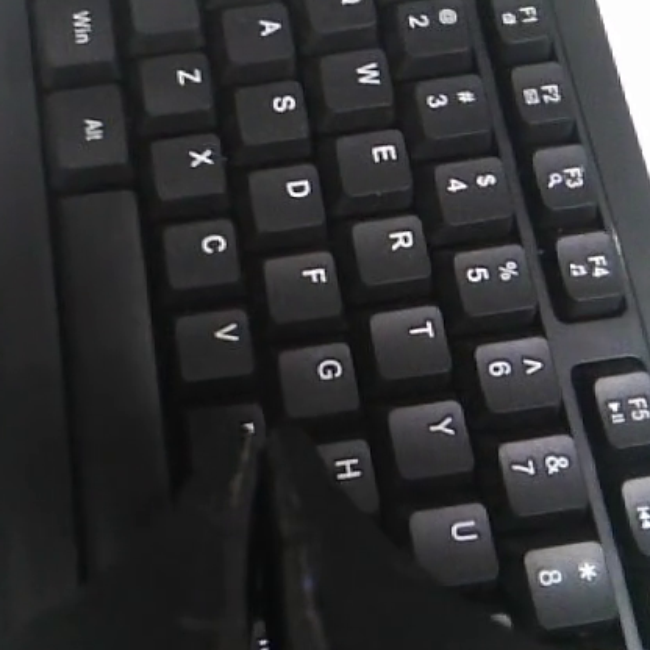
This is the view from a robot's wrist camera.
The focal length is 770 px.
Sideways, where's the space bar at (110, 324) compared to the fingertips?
Just about 2.9 cm to the left.

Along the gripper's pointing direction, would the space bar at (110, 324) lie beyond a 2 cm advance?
yes

